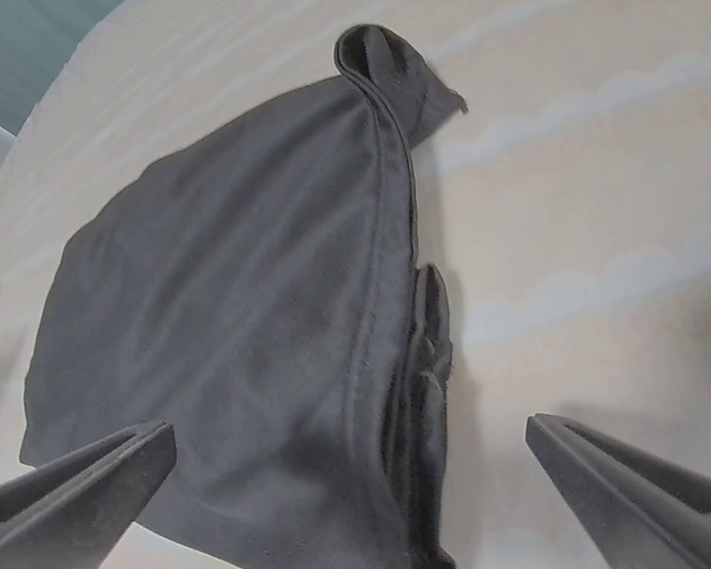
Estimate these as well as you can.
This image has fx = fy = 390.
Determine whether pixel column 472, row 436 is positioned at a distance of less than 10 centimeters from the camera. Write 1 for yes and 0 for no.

0

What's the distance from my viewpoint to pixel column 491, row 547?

10.7 centimeters

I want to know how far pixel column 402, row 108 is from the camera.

16.9 centimeters

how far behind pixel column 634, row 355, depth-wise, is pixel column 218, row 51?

22.9 centimeters

